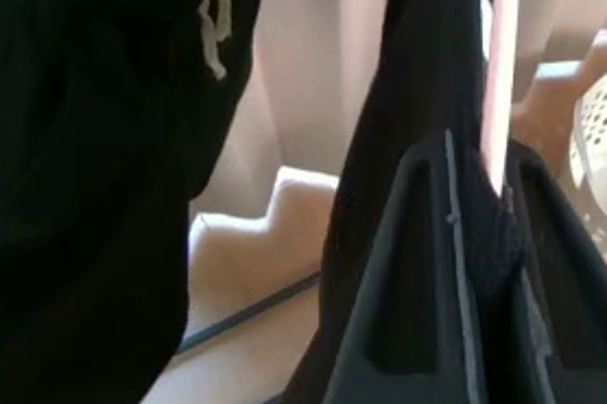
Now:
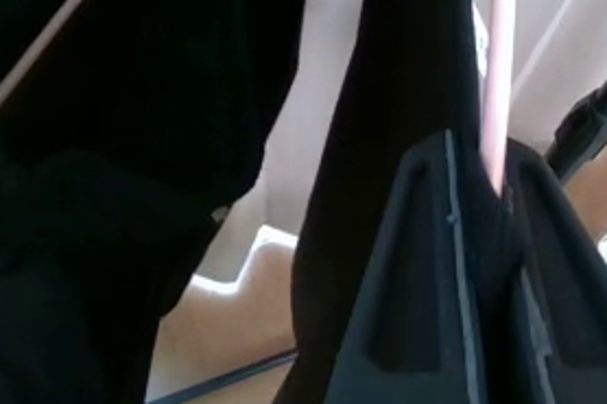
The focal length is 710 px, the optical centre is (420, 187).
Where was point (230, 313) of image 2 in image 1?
[263, 246]
